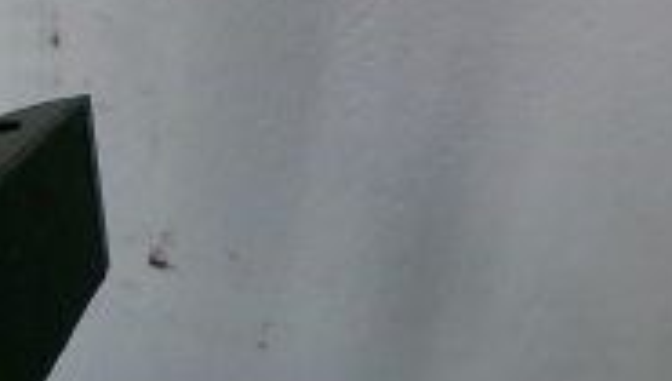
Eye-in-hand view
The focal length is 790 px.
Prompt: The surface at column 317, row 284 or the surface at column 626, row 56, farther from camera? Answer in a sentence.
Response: Out of the surface at column 317, row 284 and the surface at column 626, row 56, the one further from the camera is the surface at column 317, row 284.

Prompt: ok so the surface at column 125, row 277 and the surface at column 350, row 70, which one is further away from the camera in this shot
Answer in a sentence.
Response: Between the surface at column 125, row 277 and the surface at column 350, row 70, the greater distance from the camera belongs to the surface at column 125, row 277.

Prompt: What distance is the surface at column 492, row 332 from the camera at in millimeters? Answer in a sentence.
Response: The surface at column 492, row 332 is at a depth of 244 millimeters.

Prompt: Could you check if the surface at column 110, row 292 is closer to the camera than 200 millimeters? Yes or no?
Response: No

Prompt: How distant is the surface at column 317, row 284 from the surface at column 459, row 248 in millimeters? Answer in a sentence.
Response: Measured point to point, the surface at column 459, row 248 and the surface at column 317, row 284 are 46 millimeters apart.

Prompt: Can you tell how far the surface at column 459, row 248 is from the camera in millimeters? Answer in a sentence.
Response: The estimated depth of the surface at column 459, row 248 from the camera is 237 millimeters.

